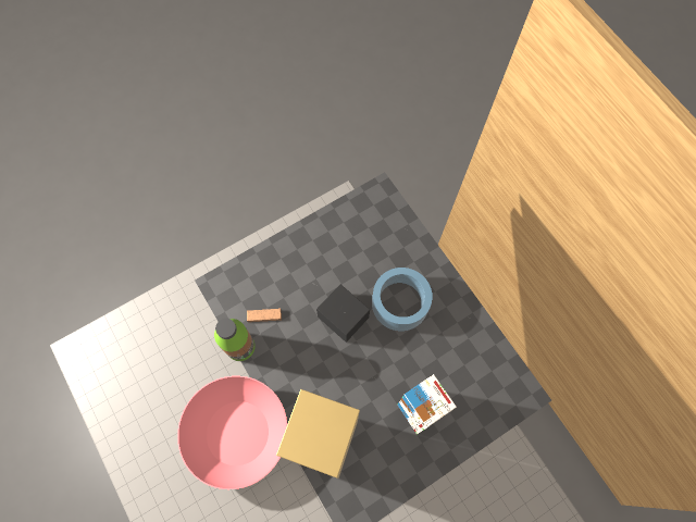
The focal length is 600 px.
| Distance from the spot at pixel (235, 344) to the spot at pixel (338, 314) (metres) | 0.177m |
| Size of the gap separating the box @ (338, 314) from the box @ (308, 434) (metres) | 0.121m |
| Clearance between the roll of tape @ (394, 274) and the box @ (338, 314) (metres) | 0.012m |
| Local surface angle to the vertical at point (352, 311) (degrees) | 90° |
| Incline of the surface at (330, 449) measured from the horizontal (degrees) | 0° |
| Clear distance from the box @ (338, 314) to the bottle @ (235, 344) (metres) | 0.117m |
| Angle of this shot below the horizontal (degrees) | 70° |
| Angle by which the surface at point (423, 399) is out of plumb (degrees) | 90° |
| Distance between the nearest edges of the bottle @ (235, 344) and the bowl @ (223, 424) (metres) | 0.033m |
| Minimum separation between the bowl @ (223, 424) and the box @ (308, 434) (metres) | 0.009m |
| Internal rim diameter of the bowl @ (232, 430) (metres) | 0.168m |
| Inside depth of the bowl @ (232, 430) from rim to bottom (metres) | 0.045m |
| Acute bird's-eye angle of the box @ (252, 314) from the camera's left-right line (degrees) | 4° |
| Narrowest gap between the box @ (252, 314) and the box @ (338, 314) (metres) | 0.064m |
